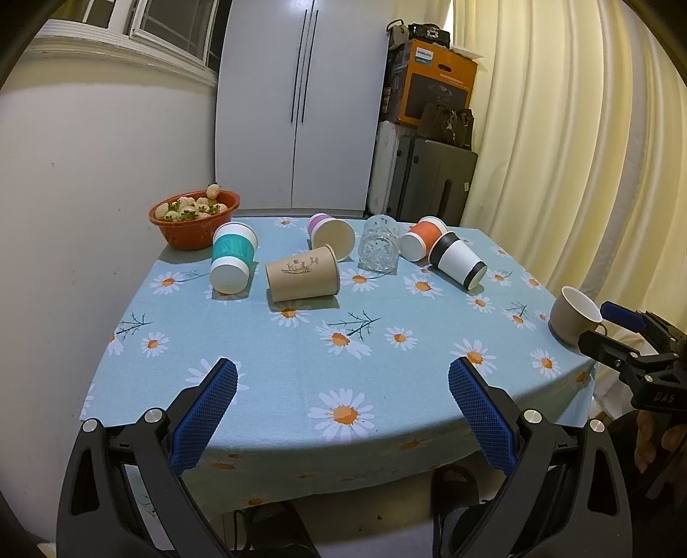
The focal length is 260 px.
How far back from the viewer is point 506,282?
479 mm

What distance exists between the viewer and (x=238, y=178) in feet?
4.908

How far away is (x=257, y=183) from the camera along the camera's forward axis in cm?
154.5

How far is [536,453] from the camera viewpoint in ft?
0.156

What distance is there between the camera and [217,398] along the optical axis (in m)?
0.087

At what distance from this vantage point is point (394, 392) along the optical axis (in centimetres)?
25.6

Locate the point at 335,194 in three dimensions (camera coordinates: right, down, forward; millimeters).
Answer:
(-65, -619, 1704)

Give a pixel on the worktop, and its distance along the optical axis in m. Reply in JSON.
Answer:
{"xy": [301, 369], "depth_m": 0.268}

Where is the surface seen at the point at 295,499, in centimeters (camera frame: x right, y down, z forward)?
(-11.0, 47.5, 44.5)

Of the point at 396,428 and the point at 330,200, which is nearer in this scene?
the point at 396,428

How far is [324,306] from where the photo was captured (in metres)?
0.358

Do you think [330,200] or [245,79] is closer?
[245,79]

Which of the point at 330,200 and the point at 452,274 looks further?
the point at 330,200

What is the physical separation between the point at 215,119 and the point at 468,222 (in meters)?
1.656

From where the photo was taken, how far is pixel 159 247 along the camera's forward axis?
2.844 feet

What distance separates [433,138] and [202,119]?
1.252 m

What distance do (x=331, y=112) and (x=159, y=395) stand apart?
1.656 m

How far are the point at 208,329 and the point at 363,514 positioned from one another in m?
0.520
